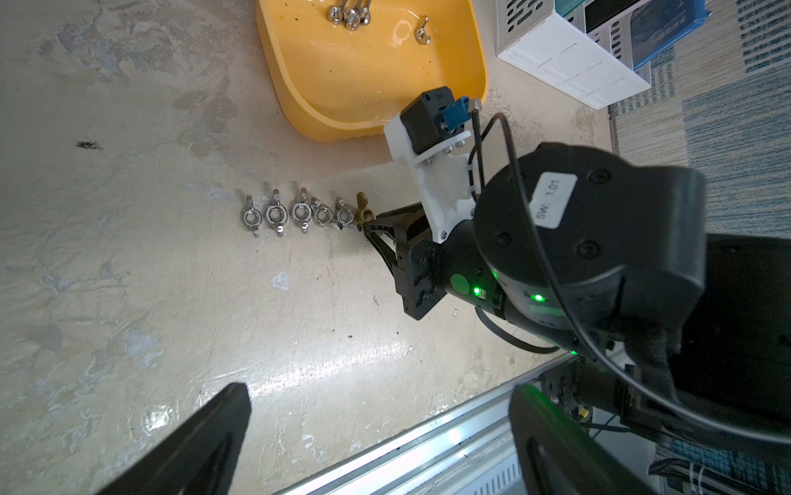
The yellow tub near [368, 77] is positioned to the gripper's left.
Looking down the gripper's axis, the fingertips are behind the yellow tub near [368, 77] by 0.297 meters.
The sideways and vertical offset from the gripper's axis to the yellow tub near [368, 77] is 0.018 meters left and 0.100 meters up.
